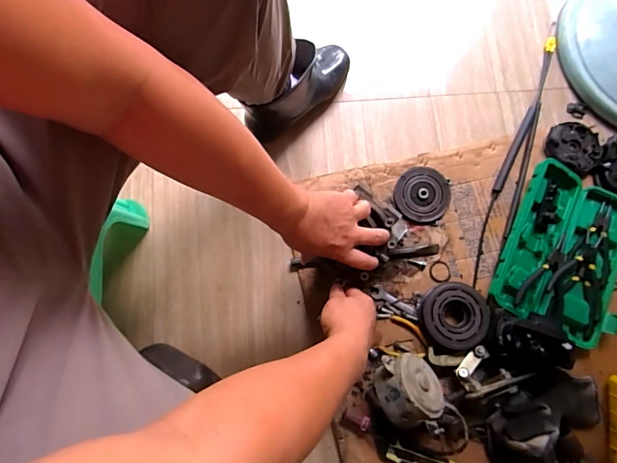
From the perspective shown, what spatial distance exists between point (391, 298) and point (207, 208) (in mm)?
378

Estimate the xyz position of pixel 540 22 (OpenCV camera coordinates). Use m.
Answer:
(0.510, -0.460, 0.865)

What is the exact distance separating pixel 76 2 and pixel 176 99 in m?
0.08

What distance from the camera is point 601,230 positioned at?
2.410ft

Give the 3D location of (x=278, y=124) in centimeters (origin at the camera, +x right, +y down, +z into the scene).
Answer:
(-5.5, -19.4, 71.5)

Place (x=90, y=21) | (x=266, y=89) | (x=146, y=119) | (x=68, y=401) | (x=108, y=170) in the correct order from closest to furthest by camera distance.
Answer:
(x=90, y=21) → (x=146, y=119) → (x=68, y=401) → (x=108, y=170) → (x=266, y=89)

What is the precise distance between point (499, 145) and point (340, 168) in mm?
322

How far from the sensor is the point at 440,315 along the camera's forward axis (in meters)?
0.67

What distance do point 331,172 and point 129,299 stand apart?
43.9 centimetres

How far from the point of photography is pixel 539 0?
879 millimetres

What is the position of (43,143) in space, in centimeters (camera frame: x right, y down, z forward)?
(-24.2, -8.0, 35.9)

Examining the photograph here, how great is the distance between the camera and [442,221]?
2.434 ft

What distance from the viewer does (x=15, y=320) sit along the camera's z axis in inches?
13.03

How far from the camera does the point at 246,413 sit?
0.916ft

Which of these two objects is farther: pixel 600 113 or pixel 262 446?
pixel 600 113

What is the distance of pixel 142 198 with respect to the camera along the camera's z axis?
73.6 cm

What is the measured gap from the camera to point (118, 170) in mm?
414

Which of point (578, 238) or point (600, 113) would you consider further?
point (600, 113)

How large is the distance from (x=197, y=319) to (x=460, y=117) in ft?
2.13

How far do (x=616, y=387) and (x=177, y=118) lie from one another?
0.79 meters

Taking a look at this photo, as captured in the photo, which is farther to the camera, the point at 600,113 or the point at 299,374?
the point at 600,113

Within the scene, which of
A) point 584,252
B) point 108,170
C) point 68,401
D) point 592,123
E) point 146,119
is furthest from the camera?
point 592,123

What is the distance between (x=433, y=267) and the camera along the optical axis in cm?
72.8
